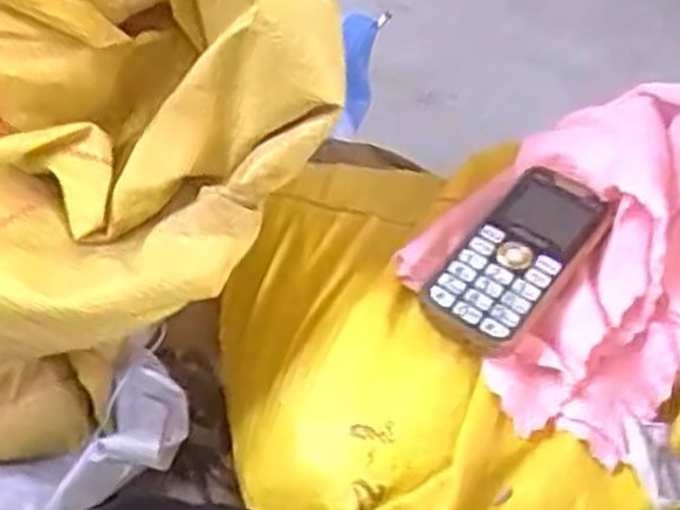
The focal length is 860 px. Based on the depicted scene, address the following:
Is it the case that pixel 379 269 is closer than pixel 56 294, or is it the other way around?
pixel 56 294

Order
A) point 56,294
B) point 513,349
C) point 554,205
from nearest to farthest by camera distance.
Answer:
point 56,294 → point 513,349 → point 554,205

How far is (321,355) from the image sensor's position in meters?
0.480

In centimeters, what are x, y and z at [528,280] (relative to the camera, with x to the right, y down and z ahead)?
(10.3, 1.4, 47.0)

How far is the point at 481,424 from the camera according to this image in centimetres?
44.1

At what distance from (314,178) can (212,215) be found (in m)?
0.146

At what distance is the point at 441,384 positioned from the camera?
44.8 centimetres

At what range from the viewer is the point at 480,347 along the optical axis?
1.487 feet

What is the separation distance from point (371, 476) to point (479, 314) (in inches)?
4.01

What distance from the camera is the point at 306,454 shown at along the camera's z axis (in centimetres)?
44.6

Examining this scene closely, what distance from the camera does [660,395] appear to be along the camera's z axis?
0.469m

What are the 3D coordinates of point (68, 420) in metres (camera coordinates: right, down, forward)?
(-0.167, 0.102, 0.531)

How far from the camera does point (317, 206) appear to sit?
21.18 inches

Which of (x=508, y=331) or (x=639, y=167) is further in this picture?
(x=639, y=167)

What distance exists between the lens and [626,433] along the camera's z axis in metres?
0.446

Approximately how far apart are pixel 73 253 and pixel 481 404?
226 millimetres

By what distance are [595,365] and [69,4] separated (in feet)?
1.106

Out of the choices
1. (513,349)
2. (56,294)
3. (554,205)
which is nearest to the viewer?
(56,294)

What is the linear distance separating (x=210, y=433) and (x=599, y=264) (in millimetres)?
252

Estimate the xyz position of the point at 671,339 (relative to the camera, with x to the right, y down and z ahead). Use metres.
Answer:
(0.184, 0.047, 0.475)

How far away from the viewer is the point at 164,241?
0.435 meters

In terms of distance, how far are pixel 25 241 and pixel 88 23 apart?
12.0 cm
